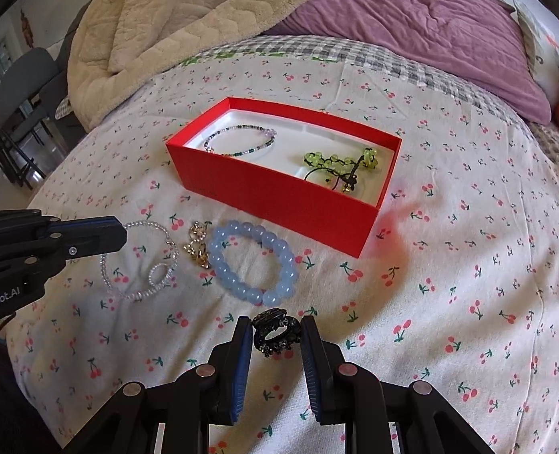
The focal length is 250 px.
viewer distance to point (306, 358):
9 cm
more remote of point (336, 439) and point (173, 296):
Point (173, 296)
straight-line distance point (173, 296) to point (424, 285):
18 cm
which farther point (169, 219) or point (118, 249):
Point (169, 219)
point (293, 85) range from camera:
34 cm
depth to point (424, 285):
14 cm
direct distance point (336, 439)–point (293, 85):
42 cm
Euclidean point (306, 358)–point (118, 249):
13 cm
